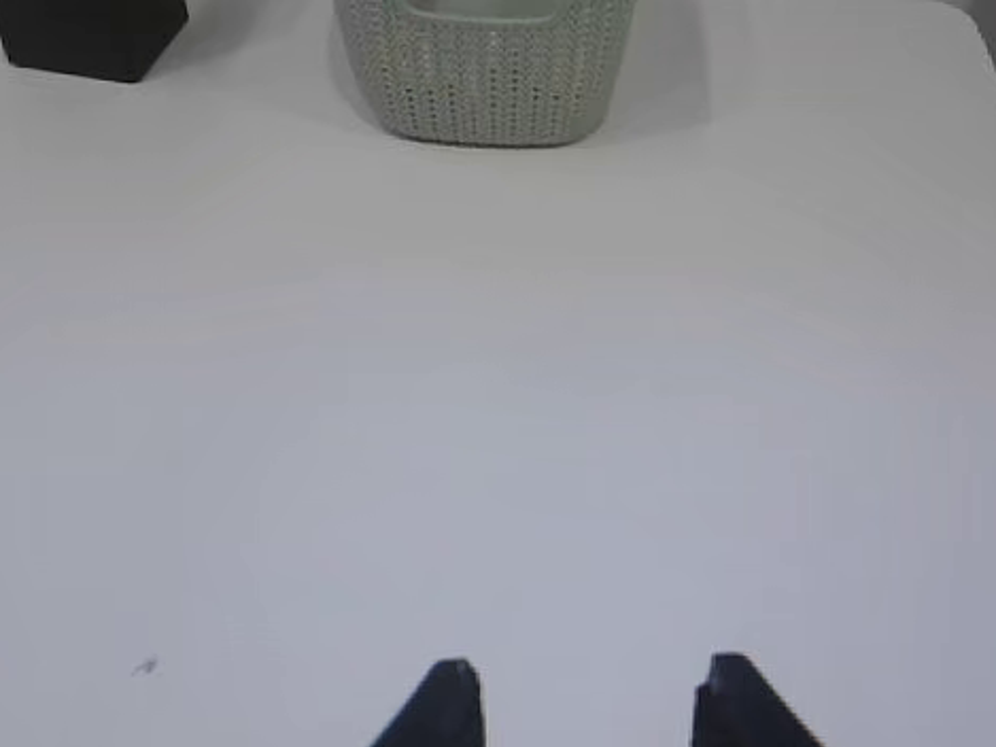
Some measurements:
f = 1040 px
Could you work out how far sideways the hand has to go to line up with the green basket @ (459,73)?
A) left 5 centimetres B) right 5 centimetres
A)

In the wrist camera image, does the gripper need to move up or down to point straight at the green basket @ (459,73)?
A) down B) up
B)

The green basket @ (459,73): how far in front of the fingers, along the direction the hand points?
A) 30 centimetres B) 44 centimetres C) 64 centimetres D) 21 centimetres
B)

